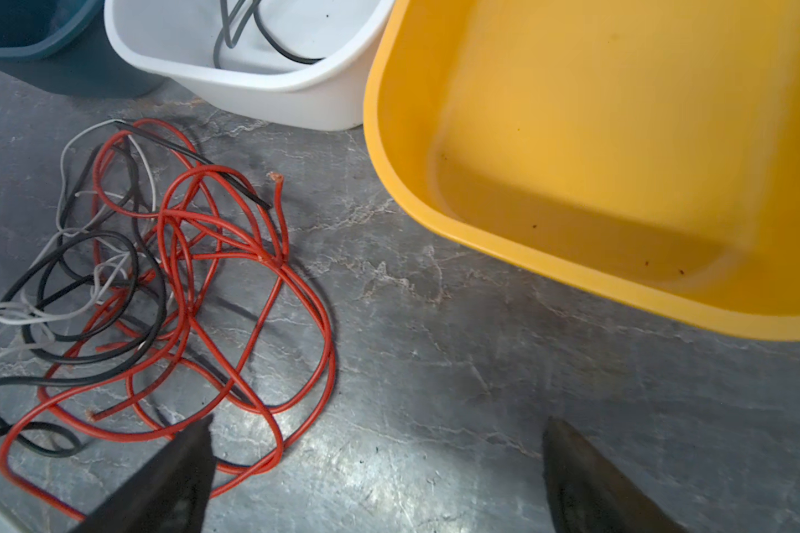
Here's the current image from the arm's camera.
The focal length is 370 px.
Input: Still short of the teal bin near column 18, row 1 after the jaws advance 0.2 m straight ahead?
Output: Yes
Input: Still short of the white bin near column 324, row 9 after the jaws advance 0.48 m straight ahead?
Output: No
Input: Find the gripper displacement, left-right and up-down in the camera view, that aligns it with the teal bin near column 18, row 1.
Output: 0.268 m left / 0.104 m up
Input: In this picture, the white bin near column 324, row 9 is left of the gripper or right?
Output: Left
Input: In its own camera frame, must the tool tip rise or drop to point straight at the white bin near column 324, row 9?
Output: Up
